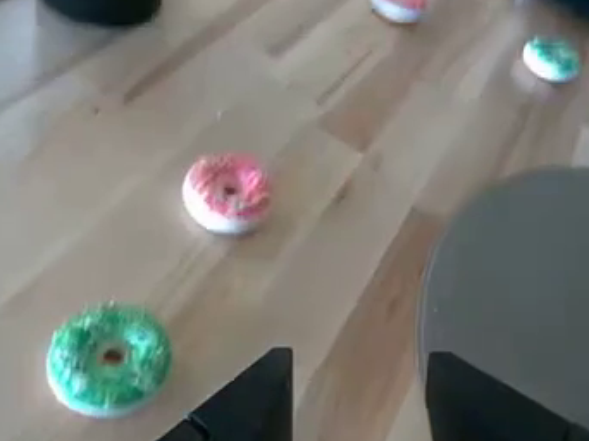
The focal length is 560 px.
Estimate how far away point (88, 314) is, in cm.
23.5
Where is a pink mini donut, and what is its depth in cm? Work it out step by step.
Pixel: (226, 185)
Endpoints: (183, 193), (269, 193)
Span in the image = 269 − 183 = 86 px
Real span ≈ 4.5 cm
Distance from the camera = focal length × real span / span in the image = 560 × 4.5 / 86 = 29.3 cm
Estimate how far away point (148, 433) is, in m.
0.230
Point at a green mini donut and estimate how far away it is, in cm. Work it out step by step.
Pixel: (107, 362)
Endpoints: (47, 360), (169, 360)
Span in the image = 169 − 47 = 122 px
Real span ≈ 4.7 cm
Distance from the camera = focal length × real span / span in the image = 560 × 4.7 / 122 = 21.6 cm
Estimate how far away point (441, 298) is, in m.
0.311
